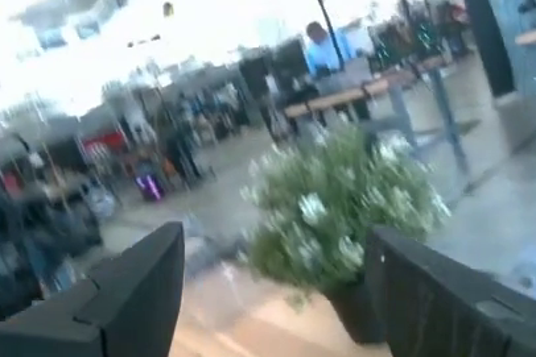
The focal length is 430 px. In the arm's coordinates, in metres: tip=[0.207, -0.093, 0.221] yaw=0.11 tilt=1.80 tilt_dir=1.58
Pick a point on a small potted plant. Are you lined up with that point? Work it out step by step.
Small potted plant: pixel (345, 211)
Going straight down, the gripper lands: below the image
Offset right in the image ≈ 0.061 m
Offset up in the image ≈ 0.262 m
Image right, in the arm's axes = (cos(yaw), sin(yaw)) = (cos(0.11), sin(0.11)) = (0.994, 0.110)
Image up, in the arm's axes = (-sin(yaw), cos(yaw)) = (-0.110, 0.994)
Move = offset right · image right + offset up · image up = 0.061 · (0.994, 0.110) + 0.262 · (-0.110, 0.994) = (0.032, 0.267) m
Goal = tip + move = (0.207, -0.093) + (0.032, 0.267) = (0.239, 0.174) m
Length of the move = √(0.032² + 0.267²) = 0.269 m
Lined up (within 0.02 m)? 0.269 ≥ 0.02, so no
